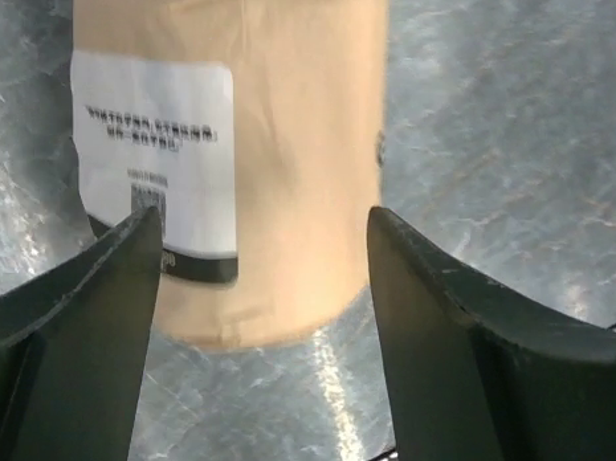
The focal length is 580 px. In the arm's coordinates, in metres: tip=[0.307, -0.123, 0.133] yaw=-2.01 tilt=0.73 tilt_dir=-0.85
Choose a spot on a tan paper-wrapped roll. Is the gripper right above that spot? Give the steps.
Tan paper-wrapped roll: pixel (228, 60)
Spot straight below the gripper: (243, 198)
Offset right in the image: about -0.003 m
Offset up in the image: about 0.040 m
Image right, in the arm's axes = (cos(yaw), sin(yaw)) = (cos(-2.01), sin(-2.01)) = (-0.425, -0.905)
Image up, in the arm's axes = (-sin(yaw), cos(yaw)) = (0.905, -0.425)
Move = offset right * image right + offset up * image up = -0.003 * (-0.425, -0.905) + 0.040 * (0.905, -0.425) = (0.037, -0.014) m
Target = tip + move = (0.307, -0.123) + (0.037, -0.014) = (0.344, -0.137) m
Length of the move = sqrt(0.037^2 + (-0.014)^2) = 0.040 m
Lined up (within 0.02 m)? 0.040 >= 0.02, so no
